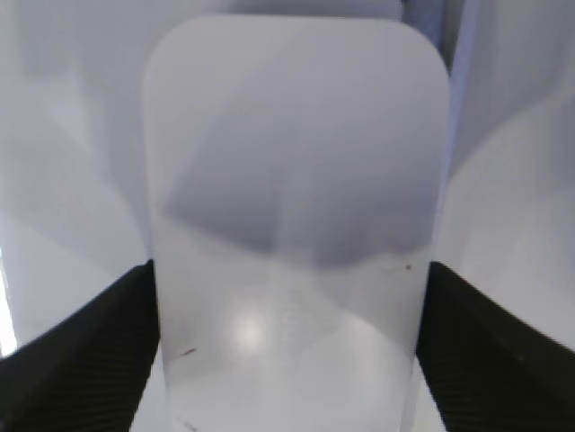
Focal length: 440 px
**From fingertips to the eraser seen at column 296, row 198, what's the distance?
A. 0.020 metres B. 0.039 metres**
B.

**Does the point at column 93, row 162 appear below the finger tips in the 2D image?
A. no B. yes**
A.

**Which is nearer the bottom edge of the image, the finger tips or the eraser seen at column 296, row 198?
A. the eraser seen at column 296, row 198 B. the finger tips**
B.

